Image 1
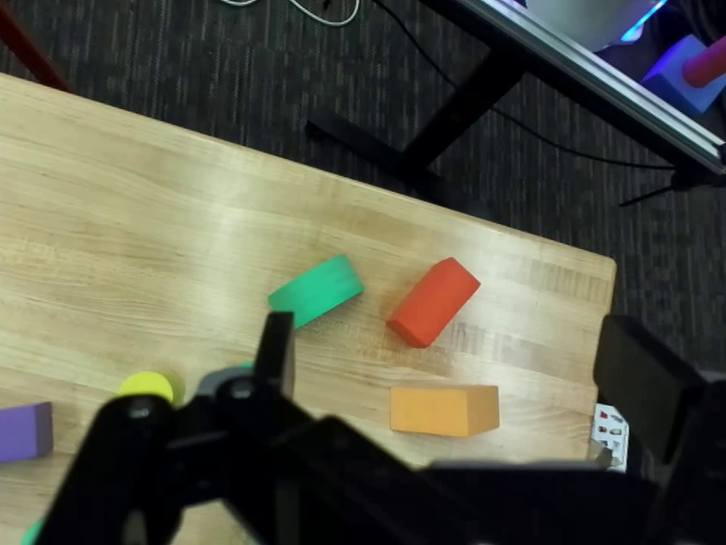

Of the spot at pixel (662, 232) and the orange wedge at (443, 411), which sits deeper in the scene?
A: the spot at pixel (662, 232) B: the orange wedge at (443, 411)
A
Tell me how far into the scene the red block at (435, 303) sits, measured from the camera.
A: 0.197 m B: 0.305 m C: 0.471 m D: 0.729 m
C
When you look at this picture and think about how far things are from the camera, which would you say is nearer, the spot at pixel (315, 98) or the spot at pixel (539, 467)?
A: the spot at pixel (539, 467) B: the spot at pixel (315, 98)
A
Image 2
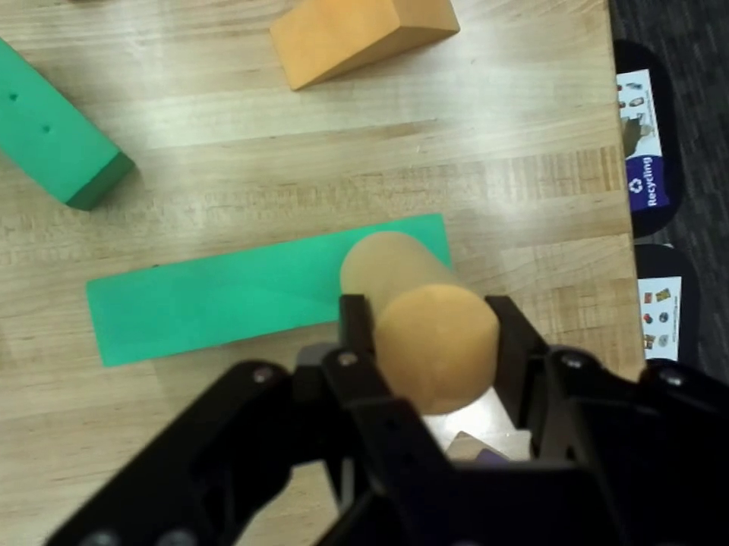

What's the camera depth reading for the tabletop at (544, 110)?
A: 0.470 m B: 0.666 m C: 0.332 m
C
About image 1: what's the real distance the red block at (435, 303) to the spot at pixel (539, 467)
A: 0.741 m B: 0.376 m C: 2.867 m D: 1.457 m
B
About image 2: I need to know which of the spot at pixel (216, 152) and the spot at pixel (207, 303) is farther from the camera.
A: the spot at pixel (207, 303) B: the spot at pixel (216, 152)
B
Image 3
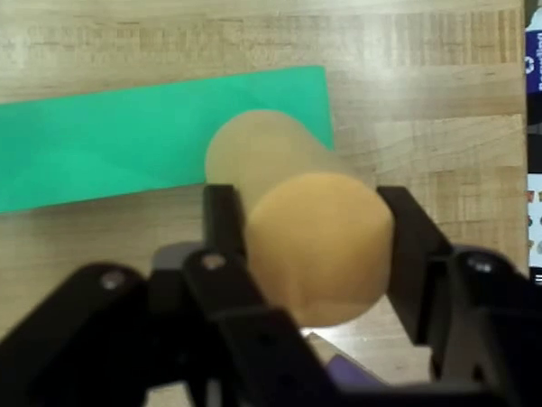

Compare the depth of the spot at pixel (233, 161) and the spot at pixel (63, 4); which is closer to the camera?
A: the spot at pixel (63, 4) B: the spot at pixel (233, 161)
B
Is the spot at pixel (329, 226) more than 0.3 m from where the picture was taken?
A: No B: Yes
A
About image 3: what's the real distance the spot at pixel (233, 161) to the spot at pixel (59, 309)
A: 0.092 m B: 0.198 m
A
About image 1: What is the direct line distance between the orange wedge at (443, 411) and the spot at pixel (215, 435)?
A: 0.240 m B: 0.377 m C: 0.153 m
B
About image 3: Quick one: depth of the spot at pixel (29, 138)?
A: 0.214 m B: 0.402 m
A
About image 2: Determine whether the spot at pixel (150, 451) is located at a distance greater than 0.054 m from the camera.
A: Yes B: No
A
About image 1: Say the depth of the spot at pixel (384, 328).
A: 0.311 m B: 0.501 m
B
